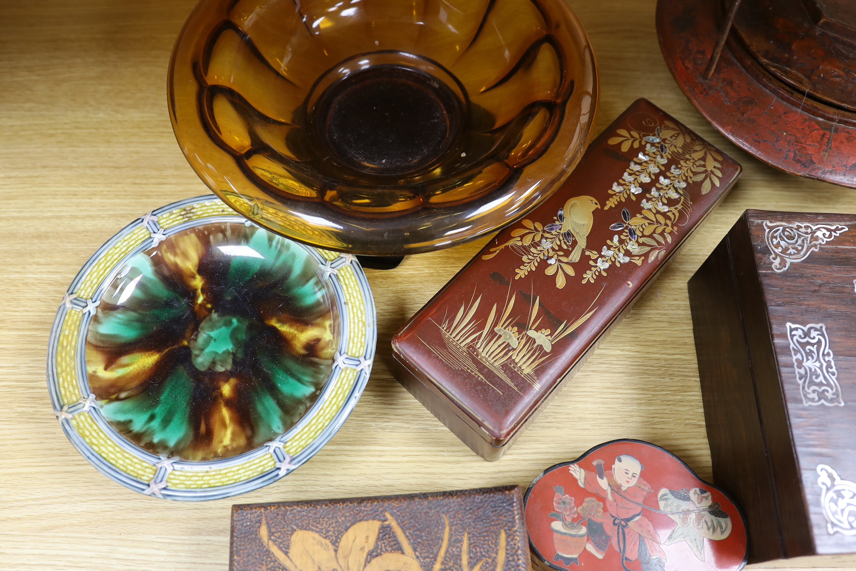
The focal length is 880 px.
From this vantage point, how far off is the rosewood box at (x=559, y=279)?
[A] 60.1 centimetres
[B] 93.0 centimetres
A
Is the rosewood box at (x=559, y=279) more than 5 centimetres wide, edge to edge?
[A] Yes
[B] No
A
